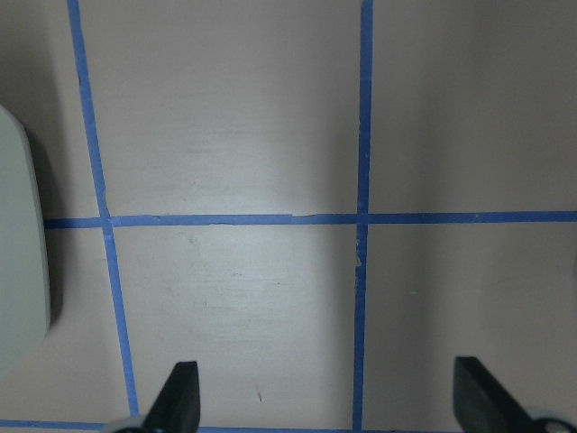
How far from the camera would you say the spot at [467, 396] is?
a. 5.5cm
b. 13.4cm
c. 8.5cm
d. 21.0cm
b. 13.4cm
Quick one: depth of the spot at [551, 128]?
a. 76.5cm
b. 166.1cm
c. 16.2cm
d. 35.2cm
d. 35.2cm
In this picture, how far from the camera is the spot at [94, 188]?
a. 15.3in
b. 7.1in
a. 15.3in
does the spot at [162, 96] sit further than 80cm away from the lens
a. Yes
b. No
b. No
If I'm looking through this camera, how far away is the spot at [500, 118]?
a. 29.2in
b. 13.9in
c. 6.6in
b. 13.9in
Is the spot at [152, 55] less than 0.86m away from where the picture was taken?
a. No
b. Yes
b. Yes
